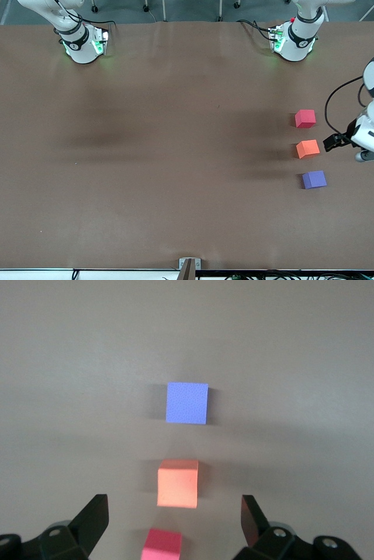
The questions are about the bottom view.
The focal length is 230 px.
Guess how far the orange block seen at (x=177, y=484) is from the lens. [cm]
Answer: ~35.2 centimeters
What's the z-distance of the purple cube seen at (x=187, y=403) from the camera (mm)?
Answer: ~340 millimeters
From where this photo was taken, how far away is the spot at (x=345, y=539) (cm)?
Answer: ~41.6 centimeters
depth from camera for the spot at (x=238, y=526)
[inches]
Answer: ~16.5 inches
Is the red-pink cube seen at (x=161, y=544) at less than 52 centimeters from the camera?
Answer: Yes
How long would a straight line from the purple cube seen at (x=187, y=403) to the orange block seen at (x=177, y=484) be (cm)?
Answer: ~12.6 centimeters
